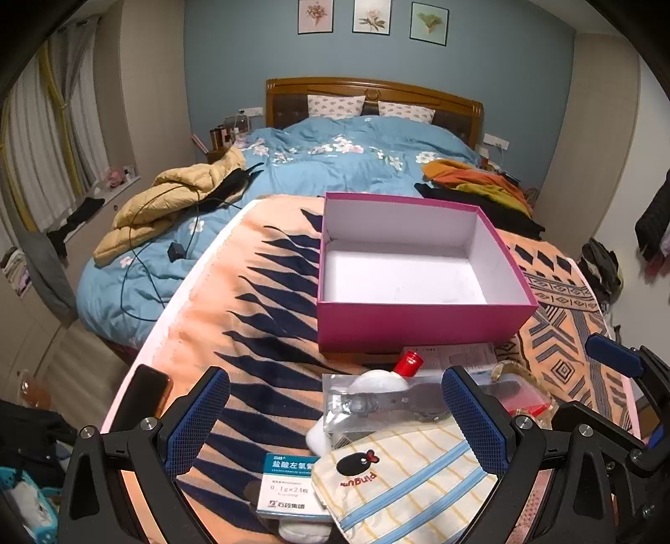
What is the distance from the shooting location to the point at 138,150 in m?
1.450

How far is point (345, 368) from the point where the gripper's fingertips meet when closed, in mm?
191

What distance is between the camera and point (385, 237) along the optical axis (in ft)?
1.591

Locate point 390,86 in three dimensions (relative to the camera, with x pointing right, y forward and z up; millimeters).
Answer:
(426, 1501, 1631)

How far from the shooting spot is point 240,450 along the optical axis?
0.248 meters

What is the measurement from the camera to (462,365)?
1.008 ft

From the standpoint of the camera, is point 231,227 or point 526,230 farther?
point 526,230

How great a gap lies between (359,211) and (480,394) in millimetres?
406

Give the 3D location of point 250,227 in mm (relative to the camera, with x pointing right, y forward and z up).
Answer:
(-187, 524, 146)

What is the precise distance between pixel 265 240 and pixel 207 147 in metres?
2.509

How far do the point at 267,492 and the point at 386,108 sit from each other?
2130 mm

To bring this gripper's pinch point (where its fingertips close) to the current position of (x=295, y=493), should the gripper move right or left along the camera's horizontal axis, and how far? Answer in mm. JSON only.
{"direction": "left", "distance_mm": 34}

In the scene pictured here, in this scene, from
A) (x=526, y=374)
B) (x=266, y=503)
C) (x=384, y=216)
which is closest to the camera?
(x=266, y=503)

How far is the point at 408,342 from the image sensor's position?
12.69 inches

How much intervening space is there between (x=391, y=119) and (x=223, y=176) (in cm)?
126.4

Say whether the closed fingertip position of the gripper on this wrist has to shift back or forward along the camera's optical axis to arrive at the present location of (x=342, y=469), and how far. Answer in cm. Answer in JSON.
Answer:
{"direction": "forward", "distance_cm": 5.2}

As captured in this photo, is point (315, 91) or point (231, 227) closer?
point (231, 227)

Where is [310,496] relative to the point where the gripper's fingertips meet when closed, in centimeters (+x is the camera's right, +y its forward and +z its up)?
(-2.2, 3.7, -13.4)

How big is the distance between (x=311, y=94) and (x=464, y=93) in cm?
124.7

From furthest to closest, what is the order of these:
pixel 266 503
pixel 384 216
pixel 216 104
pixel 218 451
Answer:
pixel 216 104
pixel 384 216
pixel 218 451
pixel 266 503

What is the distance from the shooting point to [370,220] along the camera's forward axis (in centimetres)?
45.8

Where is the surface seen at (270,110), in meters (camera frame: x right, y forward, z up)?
(-0.569, 1.765, 1.596)

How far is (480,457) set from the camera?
68mm

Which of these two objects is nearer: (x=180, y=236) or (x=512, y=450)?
(x=512, y=450)

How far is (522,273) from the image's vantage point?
0.304m

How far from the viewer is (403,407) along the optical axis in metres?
0.226

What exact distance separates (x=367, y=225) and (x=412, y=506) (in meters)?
0.435
